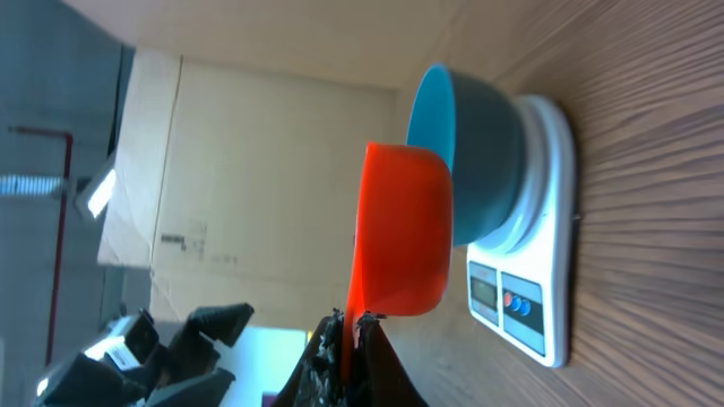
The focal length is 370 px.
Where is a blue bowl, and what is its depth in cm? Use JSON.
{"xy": [466, 124], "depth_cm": 25.5}
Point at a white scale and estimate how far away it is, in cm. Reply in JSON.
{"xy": [518, 258], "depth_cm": 30.8}
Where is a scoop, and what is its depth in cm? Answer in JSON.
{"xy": [403, 239], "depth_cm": 10.4}
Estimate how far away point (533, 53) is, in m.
0.36
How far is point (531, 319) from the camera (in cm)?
28.9
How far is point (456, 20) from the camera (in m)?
0.61
